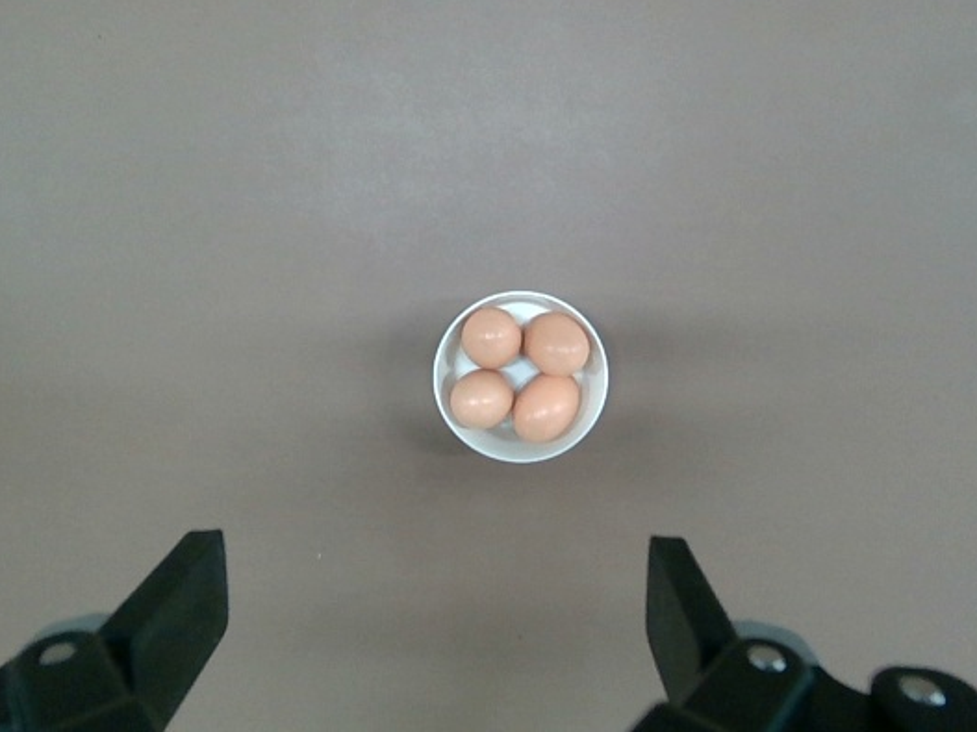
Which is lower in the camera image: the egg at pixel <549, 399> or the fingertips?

the fingertips

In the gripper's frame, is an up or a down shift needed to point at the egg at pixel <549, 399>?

down

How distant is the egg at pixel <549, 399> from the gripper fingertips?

0.334 metres

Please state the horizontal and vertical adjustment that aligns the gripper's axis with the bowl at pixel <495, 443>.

right by 0.018 metres, then down by 0.087 metres

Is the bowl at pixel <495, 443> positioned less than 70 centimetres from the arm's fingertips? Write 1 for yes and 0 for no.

1

